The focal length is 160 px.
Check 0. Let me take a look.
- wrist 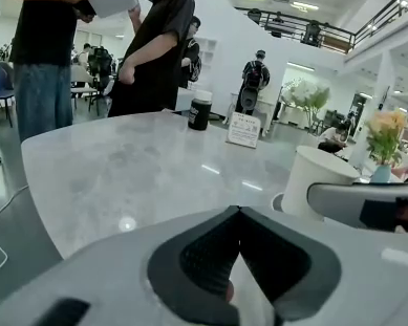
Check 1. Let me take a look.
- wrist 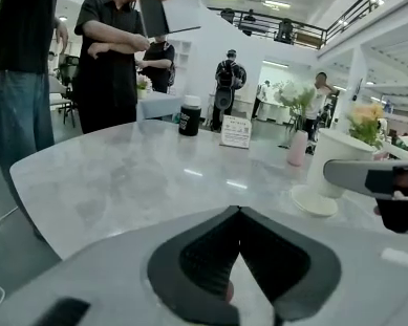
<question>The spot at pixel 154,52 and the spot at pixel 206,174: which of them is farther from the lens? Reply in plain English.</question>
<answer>The spot at pixel 154,52 is deeper.</answer>
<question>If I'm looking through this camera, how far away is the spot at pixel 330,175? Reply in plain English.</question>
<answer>About 14cm.</answer>
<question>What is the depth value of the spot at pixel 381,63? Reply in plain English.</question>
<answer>It's 163cm away.</answer>
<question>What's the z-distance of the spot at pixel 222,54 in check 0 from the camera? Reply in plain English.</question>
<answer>The spot at pixel 222,54 in check 0 sits about 315cm away.</answer>
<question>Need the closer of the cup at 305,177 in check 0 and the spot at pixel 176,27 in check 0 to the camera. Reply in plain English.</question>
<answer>The cup at 305,177 in check 0, it seems.</answer>
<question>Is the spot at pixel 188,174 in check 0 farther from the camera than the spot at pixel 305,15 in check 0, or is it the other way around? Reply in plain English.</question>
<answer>The spot at pixel 305,15 in check 0, I'd say.</answer>
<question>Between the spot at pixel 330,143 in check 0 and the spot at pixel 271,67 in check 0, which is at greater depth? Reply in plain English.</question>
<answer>The spot at pixel 271,67 in check 0, I'd say.</answer>
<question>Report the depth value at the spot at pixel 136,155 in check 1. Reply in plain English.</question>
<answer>Estimated at 45cm.</answer>
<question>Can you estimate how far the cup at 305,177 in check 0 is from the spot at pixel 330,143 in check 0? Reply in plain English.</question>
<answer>~326cm</answer>
